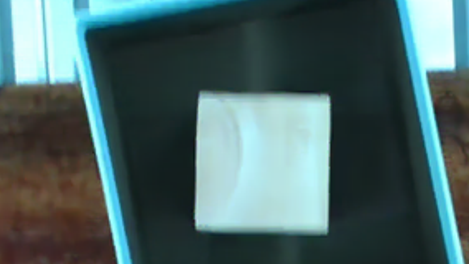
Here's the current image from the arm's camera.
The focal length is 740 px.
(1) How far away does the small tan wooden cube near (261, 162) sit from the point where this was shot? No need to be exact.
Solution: Somewhere near 33 cm.
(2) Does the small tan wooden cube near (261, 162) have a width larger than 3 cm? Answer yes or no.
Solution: yes
